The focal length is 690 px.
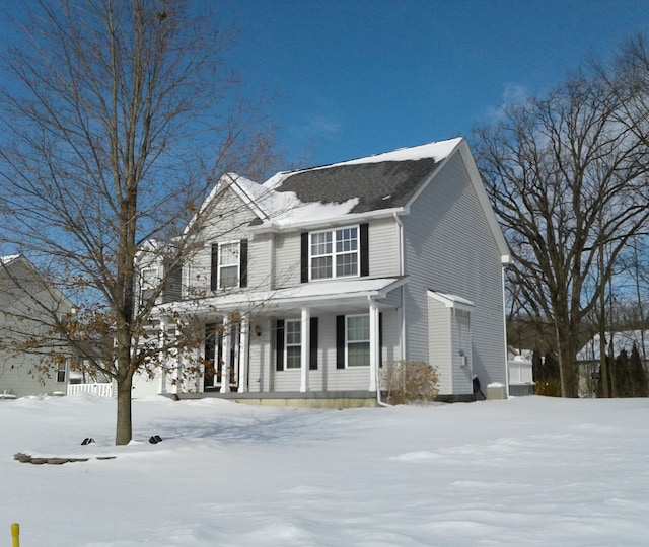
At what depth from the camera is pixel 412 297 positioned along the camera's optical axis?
19141mm

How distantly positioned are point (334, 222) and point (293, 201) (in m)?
2.43

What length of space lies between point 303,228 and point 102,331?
36.0 feet

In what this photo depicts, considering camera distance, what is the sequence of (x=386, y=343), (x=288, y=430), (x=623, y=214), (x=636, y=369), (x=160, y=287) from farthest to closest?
(x=636, y=369), (x=623, y=214), (x=386, y=343), (x=288, y=430), (x=160, y=287)

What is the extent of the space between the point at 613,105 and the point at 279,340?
56.0ft

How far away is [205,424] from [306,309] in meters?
5.29

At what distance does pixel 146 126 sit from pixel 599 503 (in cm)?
787

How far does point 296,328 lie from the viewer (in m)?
19.8

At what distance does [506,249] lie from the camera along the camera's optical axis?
25.9 meters

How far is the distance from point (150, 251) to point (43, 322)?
5.58ft

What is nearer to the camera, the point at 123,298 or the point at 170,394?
the point at 123,298

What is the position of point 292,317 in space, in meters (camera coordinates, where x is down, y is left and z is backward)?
(1.25, 0.91, -19.66)

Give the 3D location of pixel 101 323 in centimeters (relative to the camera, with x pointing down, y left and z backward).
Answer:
(69, 305, -949)

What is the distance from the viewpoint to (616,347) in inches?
2159

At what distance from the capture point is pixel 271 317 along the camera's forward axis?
19844 millimetres

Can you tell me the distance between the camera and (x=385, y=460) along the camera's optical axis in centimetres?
899

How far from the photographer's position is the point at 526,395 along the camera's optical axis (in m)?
26.9

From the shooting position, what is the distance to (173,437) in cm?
1157

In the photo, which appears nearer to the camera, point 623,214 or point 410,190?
point 410,190

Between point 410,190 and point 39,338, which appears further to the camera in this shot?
point 410,190

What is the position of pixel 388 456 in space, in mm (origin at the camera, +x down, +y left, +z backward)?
(2467, -868, -9328)

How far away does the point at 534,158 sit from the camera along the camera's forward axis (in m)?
30.9

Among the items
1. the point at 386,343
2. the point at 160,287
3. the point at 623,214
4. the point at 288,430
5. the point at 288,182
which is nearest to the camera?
the point at 160,287
